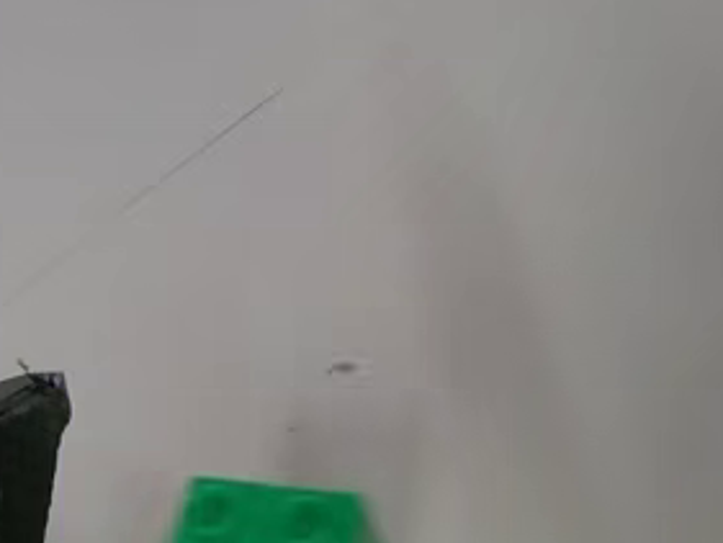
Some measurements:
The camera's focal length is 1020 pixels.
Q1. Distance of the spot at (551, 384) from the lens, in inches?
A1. 9 inches from the camera.

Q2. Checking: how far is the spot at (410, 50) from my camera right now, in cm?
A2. I'd say 31 centimetres.

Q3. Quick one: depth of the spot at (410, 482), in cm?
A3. Around 21 centimetres.

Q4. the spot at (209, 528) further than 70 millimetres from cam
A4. yes

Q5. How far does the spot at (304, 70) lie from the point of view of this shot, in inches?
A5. Looks like 12 inches.

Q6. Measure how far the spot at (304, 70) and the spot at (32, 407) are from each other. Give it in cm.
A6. It comes to 23 centimetres.

